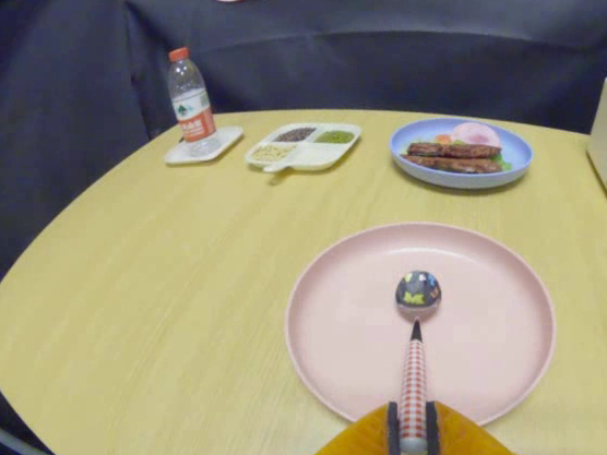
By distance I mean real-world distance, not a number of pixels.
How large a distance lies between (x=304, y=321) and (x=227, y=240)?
16.9 cm

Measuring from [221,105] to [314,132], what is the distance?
475 millimetres

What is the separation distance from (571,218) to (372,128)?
0.399m

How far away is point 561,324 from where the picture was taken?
0.686 ft

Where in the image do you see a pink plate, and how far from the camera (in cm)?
(342, 334), 25.0 cm

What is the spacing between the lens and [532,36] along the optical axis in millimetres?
510

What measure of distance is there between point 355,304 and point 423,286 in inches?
2.29

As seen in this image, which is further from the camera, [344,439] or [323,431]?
[323,431]

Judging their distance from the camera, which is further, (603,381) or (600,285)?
(600,285)

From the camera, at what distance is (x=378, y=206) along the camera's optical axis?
39.5 cm

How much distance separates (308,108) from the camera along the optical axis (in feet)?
2.722

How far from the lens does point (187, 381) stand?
0.803 feet

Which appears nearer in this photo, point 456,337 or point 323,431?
point 323,431

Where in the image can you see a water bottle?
(191, 103)

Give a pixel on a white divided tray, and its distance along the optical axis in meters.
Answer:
(304, 146), 0.525 meters

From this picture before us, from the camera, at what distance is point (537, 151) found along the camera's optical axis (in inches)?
18.59

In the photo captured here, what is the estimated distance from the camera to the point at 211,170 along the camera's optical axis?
0.568 metres

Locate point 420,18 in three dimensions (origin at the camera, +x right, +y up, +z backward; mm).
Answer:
(193, 518, -591)

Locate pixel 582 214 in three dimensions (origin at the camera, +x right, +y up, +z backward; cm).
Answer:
(32.1, 2.5, -31.8)

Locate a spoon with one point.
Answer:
(415, 334)

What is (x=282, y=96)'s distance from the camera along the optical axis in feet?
2.729
